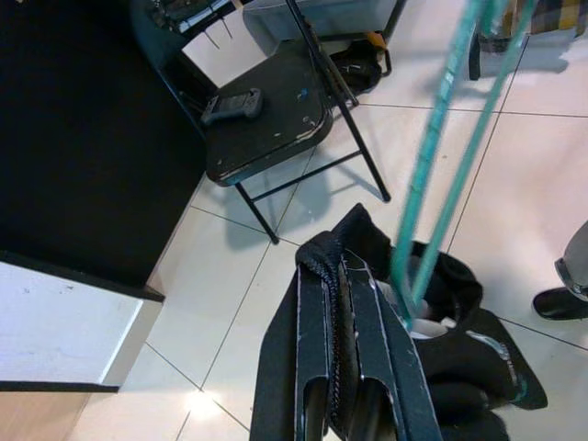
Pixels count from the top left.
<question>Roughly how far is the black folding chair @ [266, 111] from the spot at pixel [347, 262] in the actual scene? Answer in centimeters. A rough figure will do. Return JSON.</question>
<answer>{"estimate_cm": 93}</answer>
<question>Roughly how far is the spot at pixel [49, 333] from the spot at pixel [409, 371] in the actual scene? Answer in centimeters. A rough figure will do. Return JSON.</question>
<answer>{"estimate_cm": 123}</answer>
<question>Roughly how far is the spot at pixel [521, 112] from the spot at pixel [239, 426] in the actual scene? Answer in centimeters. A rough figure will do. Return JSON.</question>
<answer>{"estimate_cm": 113}</answer>
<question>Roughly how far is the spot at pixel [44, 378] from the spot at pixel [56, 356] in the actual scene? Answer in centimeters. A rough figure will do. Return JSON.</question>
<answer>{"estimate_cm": 7}</answer>
